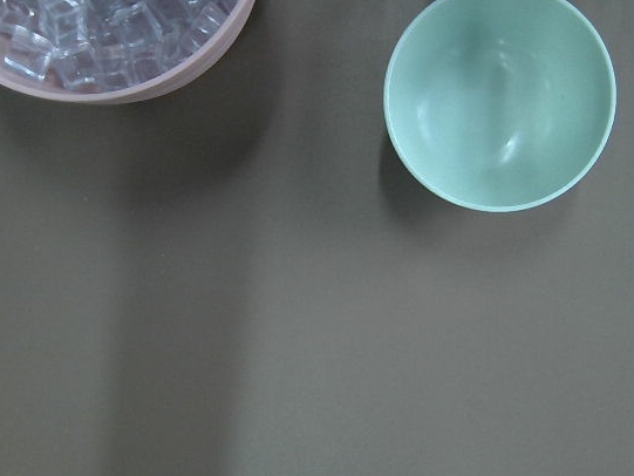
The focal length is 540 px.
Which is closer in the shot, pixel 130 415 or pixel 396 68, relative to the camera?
pixel 396 68

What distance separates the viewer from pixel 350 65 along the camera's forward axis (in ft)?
1.246

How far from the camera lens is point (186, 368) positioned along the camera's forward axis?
15.04 inches

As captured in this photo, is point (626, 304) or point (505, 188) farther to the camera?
point (626, 304)

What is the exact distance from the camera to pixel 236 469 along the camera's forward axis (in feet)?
1.249

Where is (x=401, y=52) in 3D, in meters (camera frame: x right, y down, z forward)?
(0.051, -0.112, 0.329)

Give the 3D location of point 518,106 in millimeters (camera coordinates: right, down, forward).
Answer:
(137, -90, 368)

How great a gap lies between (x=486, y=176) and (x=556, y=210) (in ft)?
0.187

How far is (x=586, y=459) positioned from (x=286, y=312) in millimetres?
234

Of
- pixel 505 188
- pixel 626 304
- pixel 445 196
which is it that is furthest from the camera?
pixel 626 304

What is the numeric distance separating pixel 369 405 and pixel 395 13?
0.900ft

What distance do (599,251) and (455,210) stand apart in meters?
0.104

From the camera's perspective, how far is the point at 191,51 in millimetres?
323

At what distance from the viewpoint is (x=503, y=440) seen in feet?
1.233

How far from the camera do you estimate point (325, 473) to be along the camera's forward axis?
0.379m

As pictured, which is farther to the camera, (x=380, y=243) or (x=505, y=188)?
(x=380, y=243)

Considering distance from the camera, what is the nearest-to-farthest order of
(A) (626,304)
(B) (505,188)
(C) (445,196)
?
(C) (445,196)
(B) (505,188)
(A) (626,304)

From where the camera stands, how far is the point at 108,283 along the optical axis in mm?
384

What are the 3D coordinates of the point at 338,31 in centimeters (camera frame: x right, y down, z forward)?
(1.5, -14.4, 38.0)

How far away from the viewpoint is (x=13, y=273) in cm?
38.5

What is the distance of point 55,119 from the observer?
1.262 ft

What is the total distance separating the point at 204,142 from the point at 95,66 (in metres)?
0.084

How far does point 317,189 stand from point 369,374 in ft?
0.443
